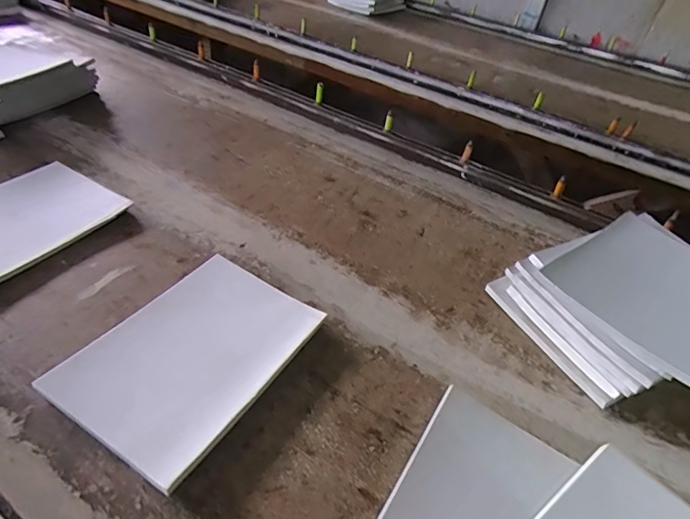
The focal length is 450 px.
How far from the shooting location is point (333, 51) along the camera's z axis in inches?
56.43

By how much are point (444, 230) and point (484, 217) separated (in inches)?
3.87

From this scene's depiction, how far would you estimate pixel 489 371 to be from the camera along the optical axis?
1.931ft

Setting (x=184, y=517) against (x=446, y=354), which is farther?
(x=446, y=354)

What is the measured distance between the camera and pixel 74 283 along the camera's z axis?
0.63 meters

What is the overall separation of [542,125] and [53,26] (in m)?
1.55

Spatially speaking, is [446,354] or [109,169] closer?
[446,354]

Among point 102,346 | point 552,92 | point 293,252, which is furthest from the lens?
point 552,92

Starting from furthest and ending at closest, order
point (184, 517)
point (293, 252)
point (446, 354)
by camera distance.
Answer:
point (293, 252) → point (446, 354) → point (184, 517)

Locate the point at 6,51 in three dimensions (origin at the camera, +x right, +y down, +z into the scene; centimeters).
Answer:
(-85.4, -52.4, 113.5)

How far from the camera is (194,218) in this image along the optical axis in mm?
754

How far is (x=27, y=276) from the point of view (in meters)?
0.63

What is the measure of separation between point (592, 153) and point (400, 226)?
0.68 metres

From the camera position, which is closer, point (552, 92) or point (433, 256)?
point (433, 256)

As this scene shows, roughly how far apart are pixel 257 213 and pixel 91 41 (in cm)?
109.2

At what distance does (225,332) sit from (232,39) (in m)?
1.75

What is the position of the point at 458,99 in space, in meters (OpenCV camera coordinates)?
(0.317, -0.447, 1.260)

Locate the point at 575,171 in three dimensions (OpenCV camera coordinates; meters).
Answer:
(0.624, -0.237, 1.219)

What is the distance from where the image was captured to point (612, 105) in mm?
1413

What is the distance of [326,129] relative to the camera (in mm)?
1029

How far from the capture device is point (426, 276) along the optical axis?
71.2cm

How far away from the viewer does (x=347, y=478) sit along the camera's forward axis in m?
0.47

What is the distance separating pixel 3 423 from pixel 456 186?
2.658 feet
